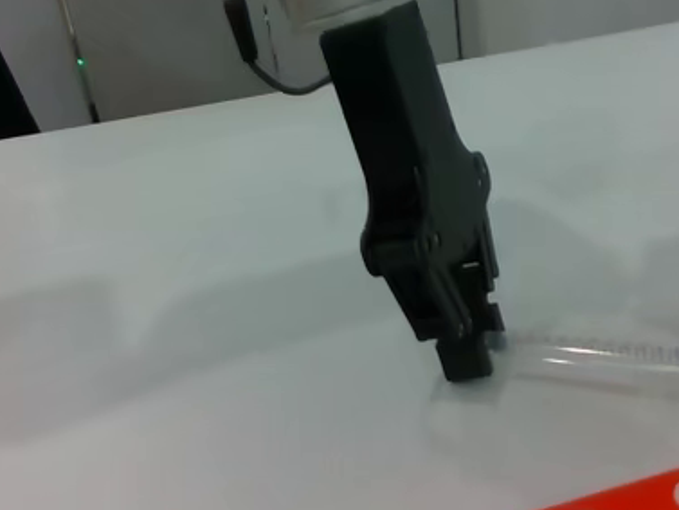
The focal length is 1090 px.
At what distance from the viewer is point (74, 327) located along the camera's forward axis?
53.6 cm

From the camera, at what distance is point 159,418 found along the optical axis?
467mm

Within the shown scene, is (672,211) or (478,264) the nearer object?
(478,264)

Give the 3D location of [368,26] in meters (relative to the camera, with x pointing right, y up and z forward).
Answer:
(0.010, 0.078, 0.367)

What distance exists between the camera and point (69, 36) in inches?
84.51

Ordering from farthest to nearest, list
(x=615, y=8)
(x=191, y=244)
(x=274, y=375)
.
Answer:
(x=615, y=8)
(x=191, y=244)
(x=274, y=375)

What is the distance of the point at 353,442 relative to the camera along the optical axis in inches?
17.25

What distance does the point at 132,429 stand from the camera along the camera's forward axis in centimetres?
46.3

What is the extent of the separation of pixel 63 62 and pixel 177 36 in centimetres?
22.5

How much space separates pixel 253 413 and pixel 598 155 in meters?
0.276

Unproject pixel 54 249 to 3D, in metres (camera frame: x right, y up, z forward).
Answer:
(-0.156, 0.003, 0.606)

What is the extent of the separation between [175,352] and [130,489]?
0.089 metres

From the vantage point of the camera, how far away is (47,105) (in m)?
2.191

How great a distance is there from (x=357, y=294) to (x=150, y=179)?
199mm

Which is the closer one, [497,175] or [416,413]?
[416,413]

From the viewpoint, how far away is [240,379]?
0.484 metres

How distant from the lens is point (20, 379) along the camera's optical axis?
0.504 meters

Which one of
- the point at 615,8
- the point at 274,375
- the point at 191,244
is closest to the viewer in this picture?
the point at 274,375

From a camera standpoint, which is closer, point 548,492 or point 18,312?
point 548,492

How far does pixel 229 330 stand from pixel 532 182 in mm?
198

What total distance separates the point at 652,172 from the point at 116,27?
5.670 feet

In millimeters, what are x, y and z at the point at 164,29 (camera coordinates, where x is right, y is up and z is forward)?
(-348, 450, 2173)

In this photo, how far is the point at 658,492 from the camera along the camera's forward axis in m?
0.292
